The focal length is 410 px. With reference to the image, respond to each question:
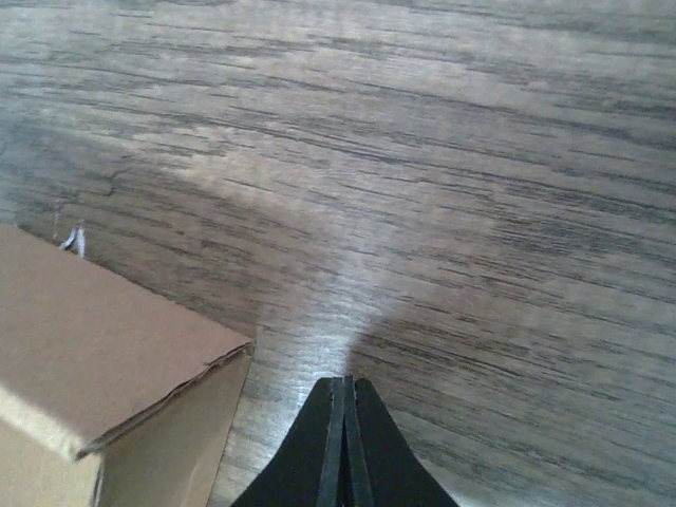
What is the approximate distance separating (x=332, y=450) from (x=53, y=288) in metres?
0.078

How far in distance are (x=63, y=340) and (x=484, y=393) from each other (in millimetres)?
88

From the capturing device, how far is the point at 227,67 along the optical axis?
0.103 meters

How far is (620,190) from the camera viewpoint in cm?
8.0

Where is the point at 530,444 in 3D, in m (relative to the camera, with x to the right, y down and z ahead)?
(0.043, 0.042, 0.089)

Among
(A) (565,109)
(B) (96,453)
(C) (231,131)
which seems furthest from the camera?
(C) (231,131)

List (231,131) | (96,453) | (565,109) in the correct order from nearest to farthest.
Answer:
(96,453), (565,109), (231,131)

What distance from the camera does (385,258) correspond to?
95 mm

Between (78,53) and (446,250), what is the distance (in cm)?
11.7

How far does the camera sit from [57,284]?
101mm

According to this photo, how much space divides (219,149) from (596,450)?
111mm

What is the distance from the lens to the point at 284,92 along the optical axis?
9.9 cm

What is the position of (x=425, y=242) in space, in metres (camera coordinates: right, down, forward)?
(0.020, -0.002, 0.092)

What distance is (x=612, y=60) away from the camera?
0.078m

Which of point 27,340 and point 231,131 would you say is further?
point 231,131

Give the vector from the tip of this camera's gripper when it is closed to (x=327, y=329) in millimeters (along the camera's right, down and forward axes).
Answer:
(-4, -16, 6)

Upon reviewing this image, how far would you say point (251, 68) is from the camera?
0.101 m

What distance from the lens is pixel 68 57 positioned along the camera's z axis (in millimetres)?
118

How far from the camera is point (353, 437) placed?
70 millimetres

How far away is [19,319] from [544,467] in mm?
114

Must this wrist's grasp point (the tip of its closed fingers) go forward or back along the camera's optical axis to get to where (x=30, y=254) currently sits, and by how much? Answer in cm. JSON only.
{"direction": "forward", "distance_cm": 1.8}

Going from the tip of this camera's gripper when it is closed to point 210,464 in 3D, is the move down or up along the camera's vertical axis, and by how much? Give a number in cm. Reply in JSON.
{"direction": "down", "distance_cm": 2.1}

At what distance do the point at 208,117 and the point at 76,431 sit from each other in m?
0.077

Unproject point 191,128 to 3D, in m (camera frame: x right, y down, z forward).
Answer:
(-0.038, -0.033, 0.108)

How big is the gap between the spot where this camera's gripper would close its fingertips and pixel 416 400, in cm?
1.7

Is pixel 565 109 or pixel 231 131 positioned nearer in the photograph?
pixel 565 109

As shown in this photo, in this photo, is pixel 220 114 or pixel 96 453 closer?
pixel 96 453
